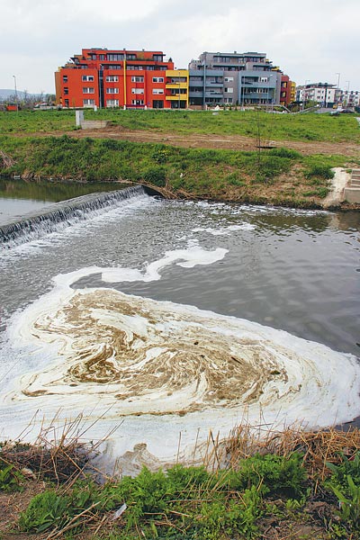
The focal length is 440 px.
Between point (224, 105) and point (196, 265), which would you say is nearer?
point (196, 265)

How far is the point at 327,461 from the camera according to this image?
4332 millimetres

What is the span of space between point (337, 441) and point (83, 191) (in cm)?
1999

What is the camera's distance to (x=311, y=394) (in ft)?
20.8

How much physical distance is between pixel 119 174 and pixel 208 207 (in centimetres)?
757

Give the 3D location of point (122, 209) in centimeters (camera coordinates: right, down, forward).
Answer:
(-252, -268, 1938)

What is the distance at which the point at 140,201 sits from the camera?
849 inches

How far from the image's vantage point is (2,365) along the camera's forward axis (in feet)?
22.8

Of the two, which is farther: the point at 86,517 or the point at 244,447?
the point at 244,447

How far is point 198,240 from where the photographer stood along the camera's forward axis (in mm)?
14453

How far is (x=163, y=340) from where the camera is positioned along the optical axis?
309 inches

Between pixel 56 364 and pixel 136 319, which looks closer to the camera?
pixel 56 364

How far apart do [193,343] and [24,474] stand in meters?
3.98

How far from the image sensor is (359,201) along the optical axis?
19422 mm

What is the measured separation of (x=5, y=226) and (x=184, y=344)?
8.35m

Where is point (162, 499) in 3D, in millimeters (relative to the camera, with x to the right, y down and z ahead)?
(-150, 1963, 3748)

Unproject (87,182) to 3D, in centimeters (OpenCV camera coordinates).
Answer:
(-536, -510, 2552)

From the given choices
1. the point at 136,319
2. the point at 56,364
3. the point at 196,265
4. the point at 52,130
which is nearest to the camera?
the point at 56,364

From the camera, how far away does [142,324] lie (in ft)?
27.7

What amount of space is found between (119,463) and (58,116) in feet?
140

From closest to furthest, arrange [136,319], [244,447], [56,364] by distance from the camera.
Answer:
[244,447] → [56,364] → [136,319]

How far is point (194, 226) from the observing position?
16.4m

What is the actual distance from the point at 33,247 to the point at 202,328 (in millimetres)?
7223
